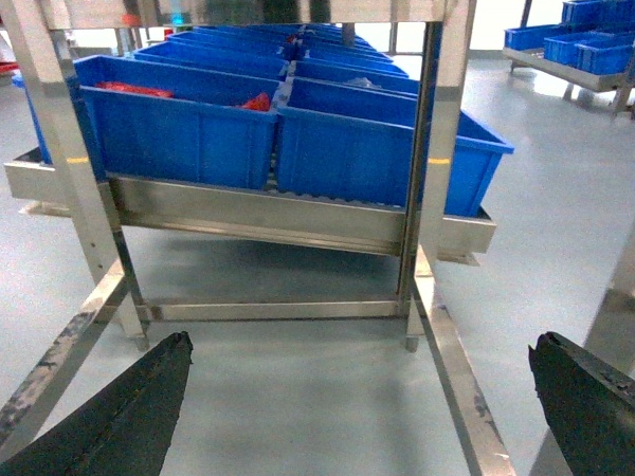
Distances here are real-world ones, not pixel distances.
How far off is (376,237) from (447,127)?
0.299 m

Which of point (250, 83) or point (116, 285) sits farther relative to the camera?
point (250, 83)

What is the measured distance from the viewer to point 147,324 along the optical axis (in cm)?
88.5

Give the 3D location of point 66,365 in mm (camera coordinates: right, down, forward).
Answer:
(-360, 183, 602)

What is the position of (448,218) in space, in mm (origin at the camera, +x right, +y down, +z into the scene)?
(268, -40, 870)

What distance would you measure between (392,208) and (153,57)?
0.829m

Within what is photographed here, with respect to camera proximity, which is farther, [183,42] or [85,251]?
[183,42]

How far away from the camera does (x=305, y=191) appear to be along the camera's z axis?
901mm

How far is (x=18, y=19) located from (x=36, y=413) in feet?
1.746

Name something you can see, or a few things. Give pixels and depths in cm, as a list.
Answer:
- steel rack (280, 213): 86.4 cm

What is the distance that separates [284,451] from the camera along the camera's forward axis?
2.279 feet

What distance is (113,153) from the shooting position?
85.4 cm

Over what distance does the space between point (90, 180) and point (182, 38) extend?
1.082 metres

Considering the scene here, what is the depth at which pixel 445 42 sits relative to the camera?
1.985 ft

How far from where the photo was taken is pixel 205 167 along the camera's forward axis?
861mm

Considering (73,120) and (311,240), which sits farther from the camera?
(311,240)

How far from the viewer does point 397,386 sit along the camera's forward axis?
32.03 inches

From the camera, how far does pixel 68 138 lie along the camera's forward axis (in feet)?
2.179
